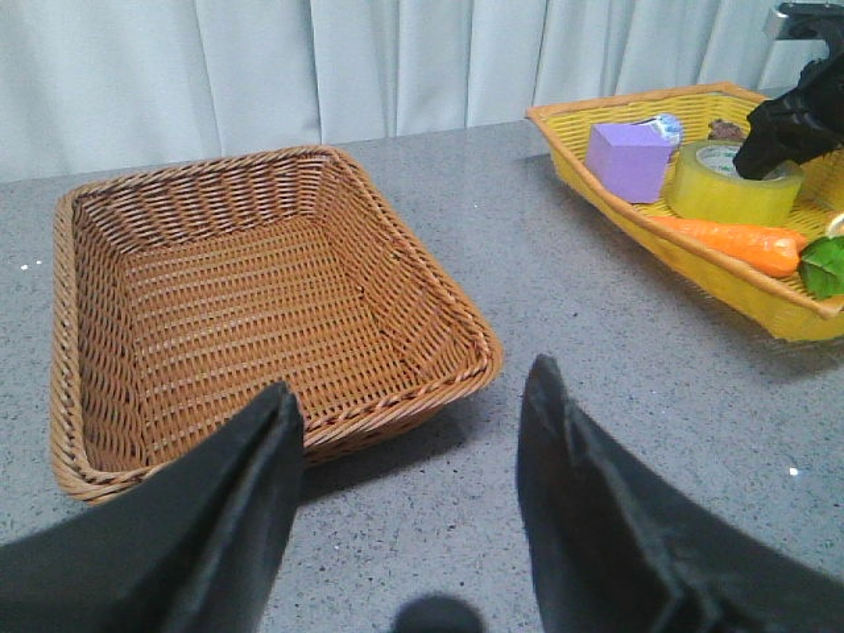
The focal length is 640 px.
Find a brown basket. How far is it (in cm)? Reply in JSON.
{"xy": [264, 303], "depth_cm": 50.2}
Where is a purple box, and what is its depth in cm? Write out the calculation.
Pixel: (629, 161)
Opposite edges: (587, 148), (664, 171)
Size in the image = sqrt((664 - 587)^2 + (171 - 148)^2) = 80 px
Real size: about 7.7 cm
Depth = focal length * real size / size in the image = 640 * 7.7 / 80 = 61.6 cm
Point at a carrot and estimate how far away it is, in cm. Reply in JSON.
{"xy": [724, 239], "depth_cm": 53.4}
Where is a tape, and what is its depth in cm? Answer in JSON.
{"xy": [733, 186], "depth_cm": 57.5}
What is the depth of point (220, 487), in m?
0.081
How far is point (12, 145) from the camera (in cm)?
66.7
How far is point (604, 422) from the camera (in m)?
0.422
